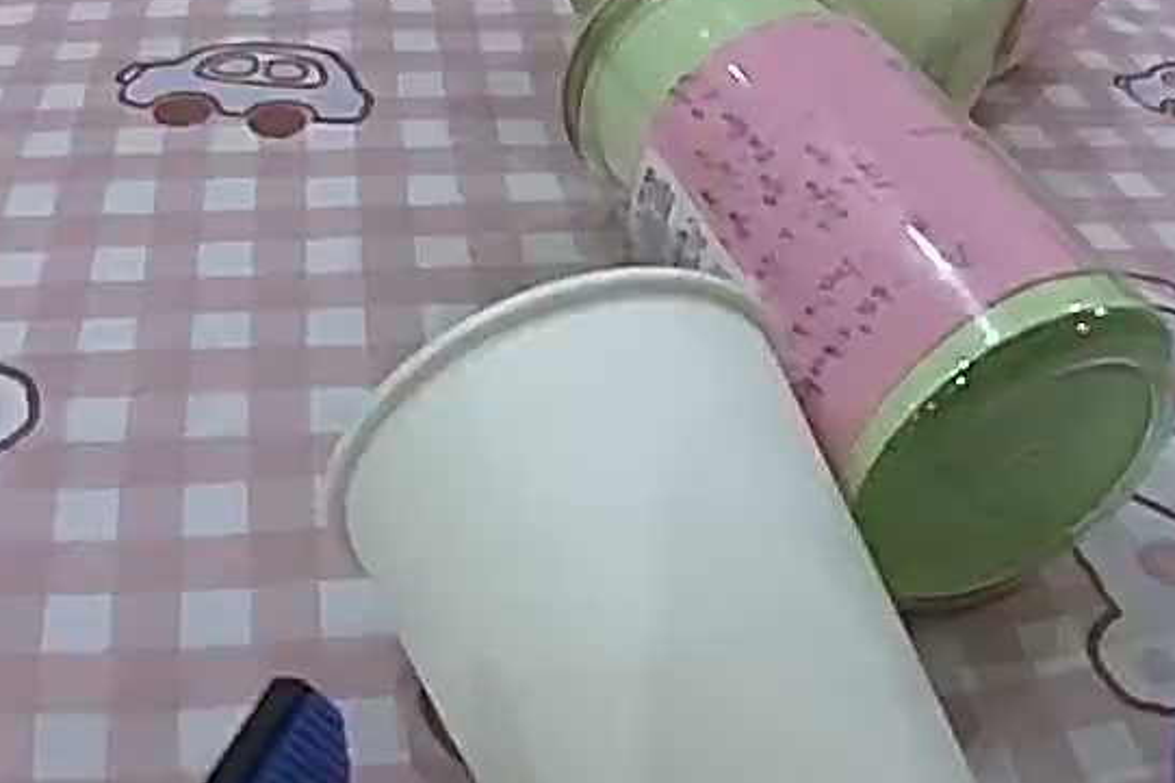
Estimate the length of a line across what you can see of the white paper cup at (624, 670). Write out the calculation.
Actual span: about 5.8 cm
Endpoints: (465, 760), (859, 540)
Apparent span = sqrt((859 - 465)^2 + (760 - 540)^2) = 451 px
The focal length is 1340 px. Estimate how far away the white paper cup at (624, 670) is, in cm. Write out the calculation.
Depth = focal length * actual span / apparent span = 1340 * 5.8 / 451 = 17.2 cm
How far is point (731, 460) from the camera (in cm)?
16.9
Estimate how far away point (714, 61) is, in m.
0.252
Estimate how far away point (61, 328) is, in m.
0.248
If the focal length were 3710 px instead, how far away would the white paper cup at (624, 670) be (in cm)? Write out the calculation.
Depth = focal length * actual span / apparent span = 3710 * 5.8 / 451 = 47.7 cm
